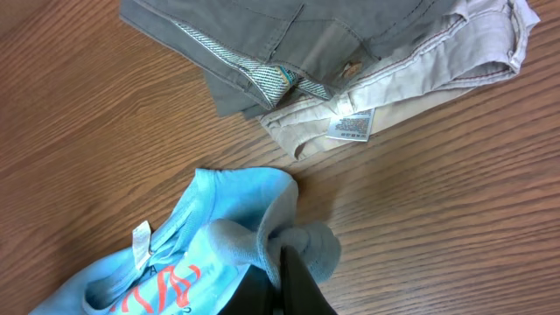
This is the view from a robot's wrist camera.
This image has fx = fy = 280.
Tell me the distance between the camera and pixel (32, 180). Give it in cm. Round it.
38 centimetres
quick q: pixel (38, 109) under 20 centimetres from the cam? True or false?
false
Is pixel (514, 259) more in the foreground than pixel (16, 235)? True or false?
true
How distant is pixel (32, 180) from pixel (424, 88)? Give it in cm. Round it.
48 centimetres
